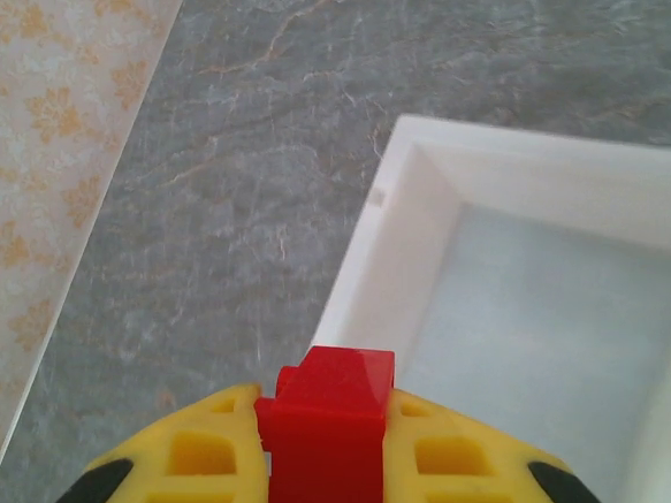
> Please tell me the depth of the red lego located at (330,432) as seen from the camera. Give it in mm.
about 70 millimetres
> i need the depth for the point at (162,379)
Give it in mm.
about 322 millimetres
> Calculate the distance from the red lego located at (330,432) to the point at (451,365). Give it in mm.
about 164 millimetres
> What depth does the camera see the point at (37,212) at in mm?
about 446 millimetres
> Say the depth of the point at (564,65). Give it in mm.
about 229 millimetres
> Depth to the point at (376,414), please. Give it in mm.
about 69 millimetres
> I'd like the distance from the camera to the point at (451,365). Give it in mm.
about 221 millimetres
> how far apart the point at (564,65) and the point at (162,379)
Give it in mm.
about 320 millimetres
